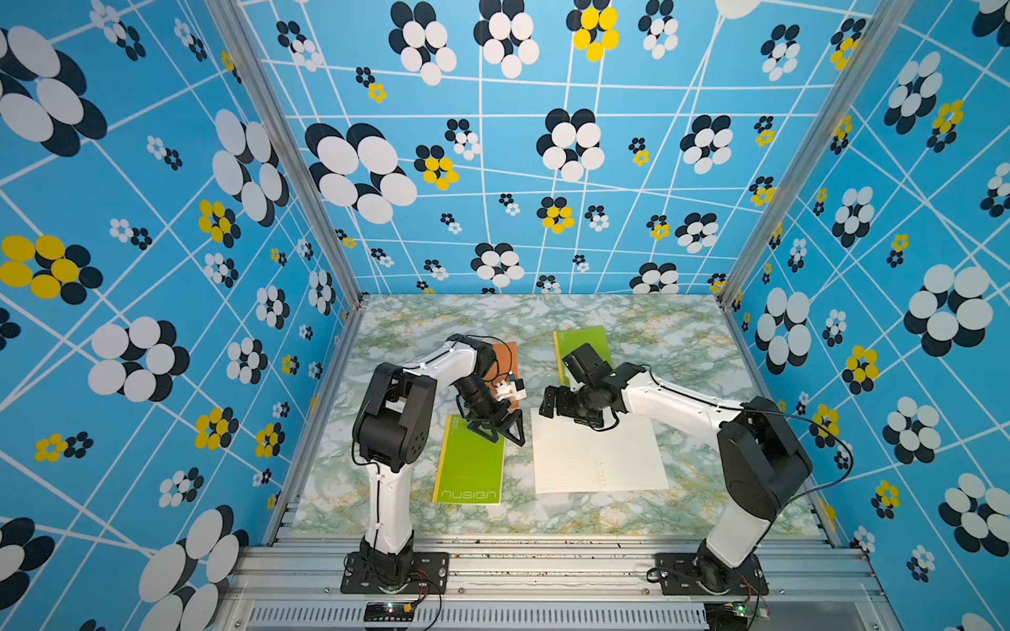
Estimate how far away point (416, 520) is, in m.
0.820
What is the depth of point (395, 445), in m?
0.534
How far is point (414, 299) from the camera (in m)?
1.231
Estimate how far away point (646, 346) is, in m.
1.109
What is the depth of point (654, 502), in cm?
84.0
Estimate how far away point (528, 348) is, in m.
1.108
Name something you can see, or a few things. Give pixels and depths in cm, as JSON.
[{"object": "aluminium frame rail front", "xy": [344, 584], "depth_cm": 73.8}]
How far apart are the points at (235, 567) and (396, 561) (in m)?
0.378
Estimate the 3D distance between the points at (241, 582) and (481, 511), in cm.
48.7
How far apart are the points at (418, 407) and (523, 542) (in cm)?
46.4
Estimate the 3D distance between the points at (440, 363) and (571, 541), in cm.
49.2
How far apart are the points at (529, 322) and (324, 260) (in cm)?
61.2
